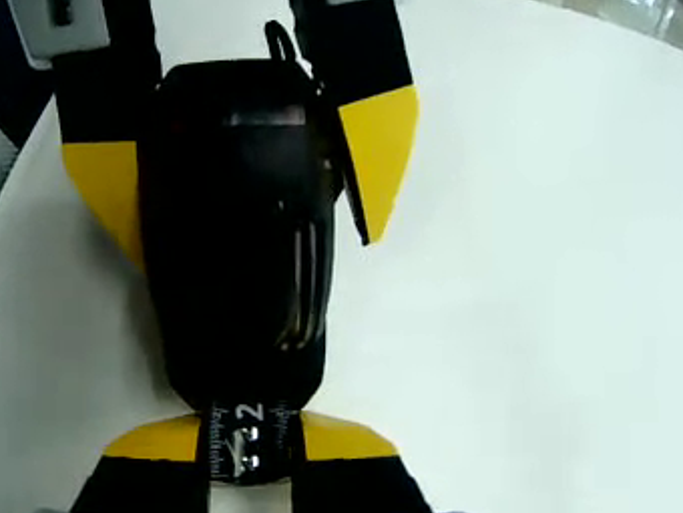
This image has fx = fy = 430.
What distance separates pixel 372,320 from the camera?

6 in

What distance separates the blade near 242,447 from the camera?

4 in

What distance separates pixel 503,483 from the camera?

5 in

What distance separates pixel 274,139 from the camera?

3 in

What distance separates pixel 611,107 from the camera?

11 in

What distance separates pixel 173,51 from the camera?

10 in

